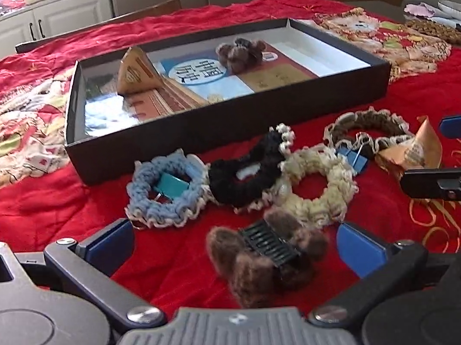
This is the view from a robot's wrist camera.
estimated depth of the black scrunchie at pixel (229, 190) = 8 inches
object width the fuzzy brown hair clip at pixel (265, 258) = 2 inches
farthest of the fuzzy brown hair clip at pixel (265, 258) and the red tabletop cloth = the red tabletop cloth
